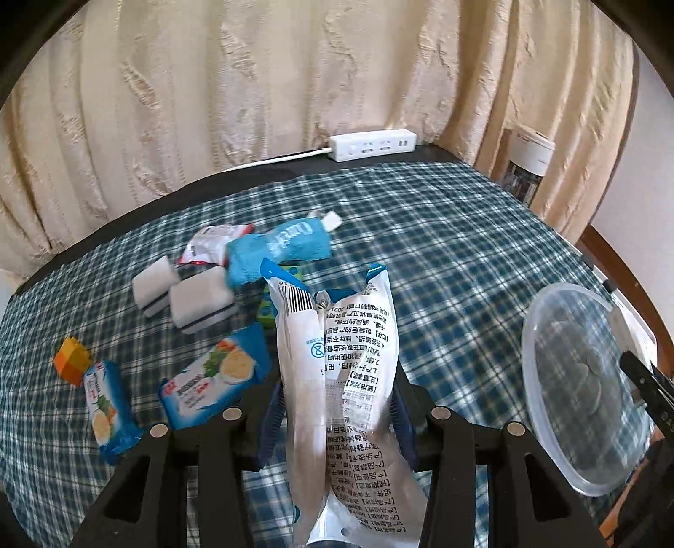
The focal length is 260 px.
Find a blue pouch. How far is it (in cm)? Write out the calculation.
Location: (300, 238)
Edge pixels: (229, 264), (327, 233)
Apparent size = √((327 − 229)² + (264 − 233)²) = 103 px
True size ≈ 9.4 cm
Depth = focal length × true size / apparent size = 260 × 9.4 / 103 = 23.7 cm
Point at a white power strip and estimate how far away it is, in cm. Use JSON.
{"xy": [387, 141], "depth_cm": 42.8}
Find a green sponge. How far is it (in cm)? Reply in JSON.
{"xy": [265, 316], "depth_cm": 20.6}
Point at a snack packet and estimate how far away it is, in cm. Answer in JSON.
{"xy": [216, 379], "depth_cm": 16.3}
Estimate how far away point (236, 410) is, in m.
0.077
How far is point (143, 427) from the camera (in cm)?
15.0
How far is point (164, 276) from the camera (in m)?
0.215
